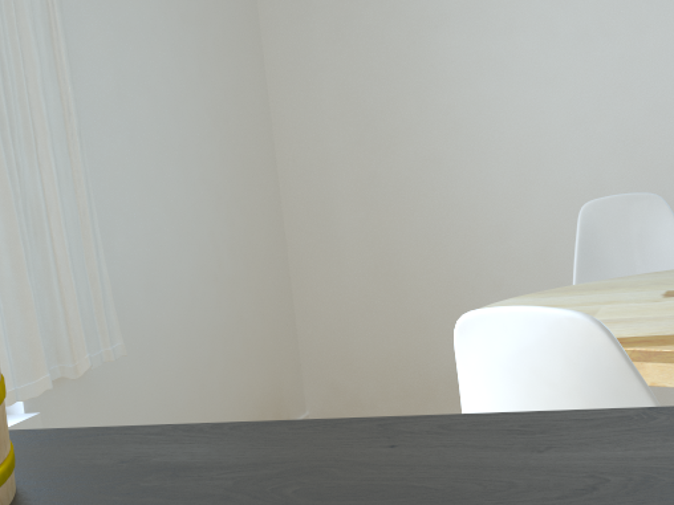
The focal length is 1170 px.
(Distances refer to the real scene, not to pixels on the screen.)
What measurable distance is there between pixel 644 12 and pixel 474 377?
266 cm

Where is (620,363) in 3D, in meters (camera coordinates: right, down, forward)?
(0.39, 0.15, 1.59)

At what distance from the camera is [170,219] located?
12.7 feet

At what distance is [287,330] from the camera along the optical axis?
4.65m

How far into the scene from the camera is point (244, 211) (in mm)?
4379

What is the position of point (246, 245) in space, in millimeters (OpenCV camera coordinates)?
(-331, -27, 4370)

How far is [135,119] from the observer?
3732mm

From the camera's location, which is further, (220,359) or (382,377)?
(382,377)

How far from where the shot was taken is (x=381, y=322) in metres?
4.59

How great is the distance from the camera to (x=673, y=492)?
666 millimetres

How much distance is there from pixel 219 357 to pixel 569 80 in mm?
1587

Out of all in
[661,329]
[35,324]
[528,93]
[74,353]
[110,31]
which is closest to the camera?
[661,329]

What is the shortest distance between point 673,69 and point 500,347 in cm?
265

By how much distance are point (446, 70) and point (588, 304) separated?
1.91m

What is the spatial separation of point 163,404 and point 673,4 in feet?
7.21

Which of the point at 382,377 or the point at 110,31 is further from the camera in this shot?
the point at 382,377

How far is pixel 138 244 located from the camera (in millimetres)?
3702

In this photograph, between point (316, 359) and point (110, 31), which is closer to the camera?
point (110, 31)

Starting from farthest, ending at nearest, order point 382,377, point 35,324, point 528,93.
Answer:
1. point 382,377
2. point 528,93
3. point 35,324

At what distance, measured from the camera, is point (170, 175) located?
12.8ft

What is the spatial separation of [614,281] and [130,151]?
1.60 metres

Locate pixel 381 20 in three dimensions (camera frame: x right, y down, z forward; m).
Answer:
(0.17, -0.88, 4.42)

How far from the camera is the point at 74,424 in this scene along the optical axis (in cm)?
335
